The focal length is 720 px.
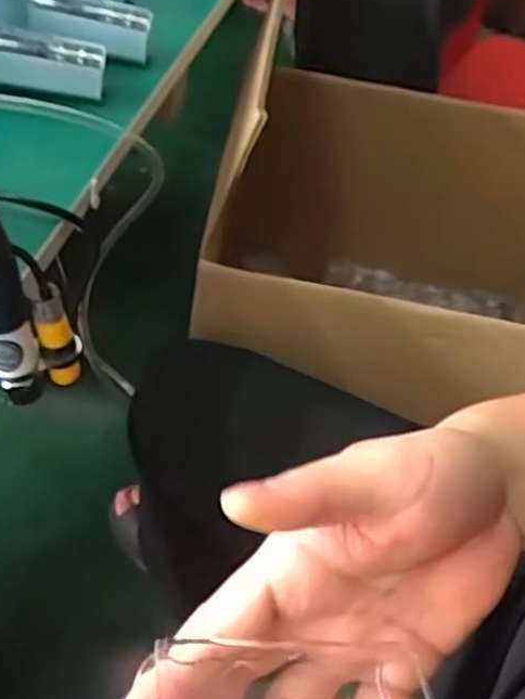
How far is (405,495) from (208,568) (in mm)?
452

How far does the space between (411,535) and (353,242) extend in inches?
34.43

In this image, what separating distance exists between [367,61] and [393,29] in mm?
108

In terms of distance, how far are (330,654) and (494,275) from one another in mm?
947

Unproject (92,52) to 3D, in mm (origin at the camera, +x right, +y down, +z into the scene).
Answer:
(-131, -229, 551)

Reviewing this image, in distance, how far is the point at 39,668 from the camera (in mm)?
950

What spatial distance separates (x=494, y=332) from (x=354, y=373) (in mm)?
139

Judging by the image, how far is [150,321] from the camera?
138.5 cm

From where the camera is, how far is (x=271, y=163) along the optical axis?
0.970 m

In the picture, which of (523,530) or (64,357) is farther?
(64,357)

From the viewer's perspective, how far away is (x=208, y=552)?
2.161ft

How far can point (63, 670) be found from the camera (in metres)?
0.959

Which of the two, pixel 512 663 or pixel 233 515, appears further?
pixel 512 663

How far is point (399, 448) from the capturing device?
0.872 ft

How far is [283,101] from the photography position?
0.923m

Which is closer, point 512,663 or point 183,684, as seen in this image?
point 183,684

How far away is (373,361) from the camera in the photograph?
747mm

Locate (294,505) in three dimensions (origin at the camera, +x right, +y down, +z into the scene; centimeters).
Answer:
(1.0, 5.2, 24.0)

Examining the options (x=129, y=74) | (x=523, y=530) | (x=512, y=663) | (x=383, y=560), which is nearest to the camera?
(x=383, y=560)

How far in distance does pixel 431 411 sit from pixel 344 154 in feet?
1.253

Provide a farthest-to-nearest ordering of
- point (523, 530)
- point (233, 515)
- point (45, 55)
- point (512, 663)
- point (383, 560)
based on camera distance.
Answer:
1. point (45, 55)
2. point (512, 663)
3. point (523, 530)
4. point (383, 560)
5. point (233, 515)

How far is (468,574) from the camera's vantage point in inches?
11.54

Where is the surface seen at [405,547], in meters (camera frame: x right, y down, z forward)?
(0.051, 0.072, 0.266)
